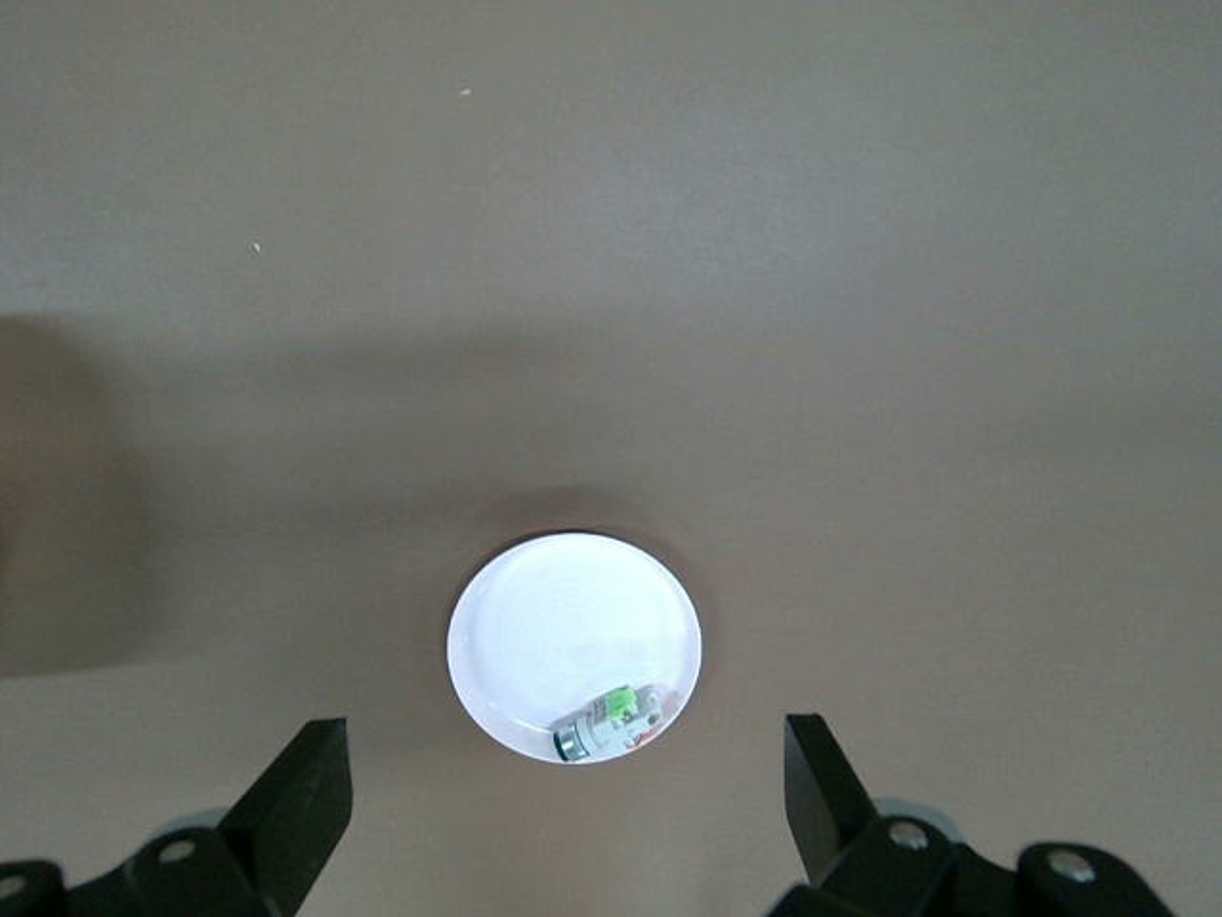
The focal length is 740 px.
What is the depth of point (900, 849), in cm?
10.1
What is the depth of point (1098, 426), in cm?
52.9
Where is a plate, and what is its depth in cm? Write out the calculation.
Pixel: (575, 616)
Opposite edges: (451, 678), (693, 609)
Size in the image = sqrt((693 - 451)**2 + (678 - 609)**2) = 252 px
Actual size ~ 18.5 cm
Distance = focal length * actual size / size in the image = 740 * 18.5 / 252 = 54.3 cm
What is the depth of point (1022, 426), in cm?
52.7
